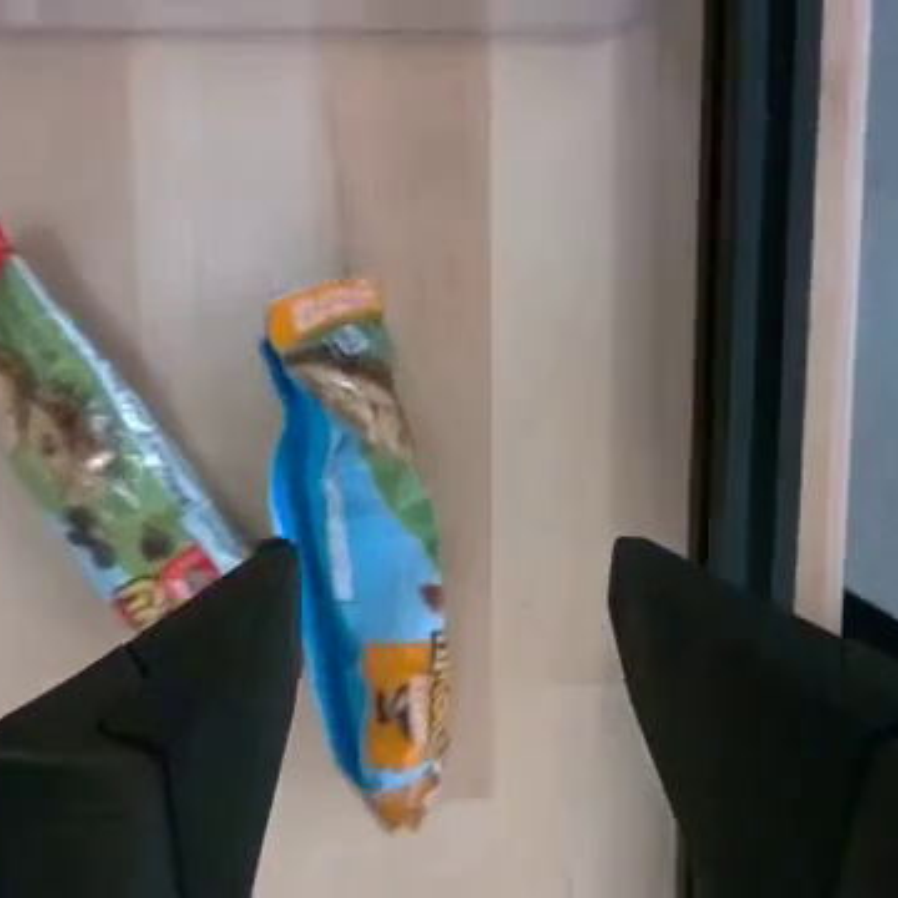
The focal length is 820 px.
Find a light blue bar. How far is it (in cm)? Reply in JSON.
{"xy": [362, 574], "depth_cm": 19.2}
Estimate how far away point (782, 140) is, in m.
0.194
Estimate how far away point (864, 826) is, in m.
0.060
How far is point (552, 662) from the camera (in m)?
0.220
